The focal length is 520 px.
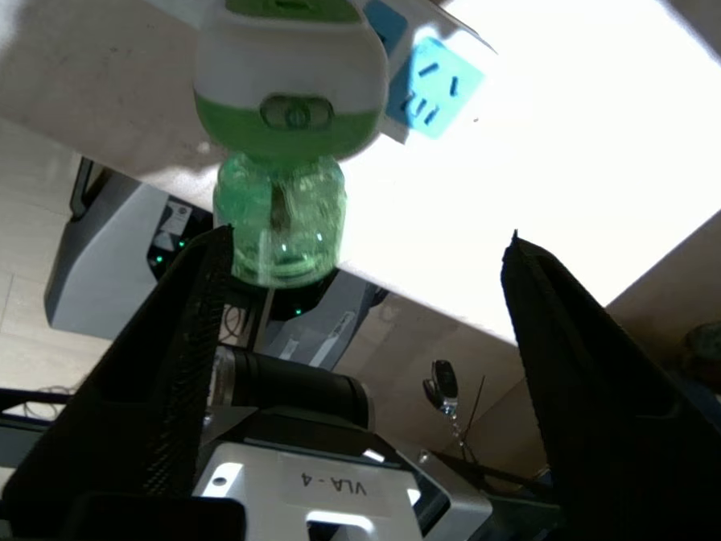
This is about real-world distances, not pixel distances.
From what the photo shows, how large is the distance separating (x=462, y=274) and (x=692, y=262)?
1.352 meters

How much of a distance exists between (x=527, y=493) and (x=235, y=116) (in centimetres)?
53.5

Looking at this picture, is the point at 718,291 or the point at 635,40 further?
the point at 718,291

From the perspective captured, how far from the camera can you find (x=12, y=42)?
209 millimetres

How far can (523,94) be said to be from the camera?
0.285 m

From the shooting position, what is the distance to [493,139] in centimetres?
29.8

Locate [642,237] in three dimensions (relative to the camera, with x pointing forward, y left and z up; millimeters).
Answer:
(366, -192, 23)

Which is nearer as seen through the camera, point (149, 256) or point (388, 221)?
point (388, 221)

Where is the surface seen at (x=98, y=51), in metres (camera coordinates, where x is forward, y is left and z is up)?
(0.219, 0.115, 0.096)

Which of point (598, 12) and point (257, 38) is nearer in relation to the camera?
point (257, 38)

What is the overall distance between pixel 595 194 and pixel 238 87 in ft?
0.902

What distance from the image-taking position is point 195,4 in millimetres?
200

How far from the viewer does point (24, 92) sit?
224mm

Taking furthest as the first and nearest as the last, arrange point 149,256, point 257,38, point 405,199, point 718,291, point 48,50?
point 718,291 > point 149,256 > point 405,199 > point 48,50 > point 257,38

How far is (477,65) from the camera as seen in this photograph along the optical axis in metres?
0.231

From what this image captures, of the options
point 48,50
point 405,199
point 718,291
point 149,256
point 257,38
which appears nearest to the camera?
point 257,38

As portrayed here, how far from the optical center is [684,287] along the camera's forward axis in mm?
1492

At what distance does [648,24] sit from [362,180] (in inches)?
6.58

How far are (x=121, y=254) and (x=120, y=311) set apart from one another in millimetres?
133

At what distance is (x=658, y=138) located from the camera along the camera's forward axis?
1.057ft

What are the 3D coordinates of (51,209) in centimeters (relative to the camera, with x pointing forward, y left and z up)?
(105.7, 65.3, 12.9)

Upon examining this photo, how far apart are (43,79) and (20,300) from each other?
1.183 m

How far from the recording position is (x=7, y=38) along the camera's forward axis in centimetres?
20.8
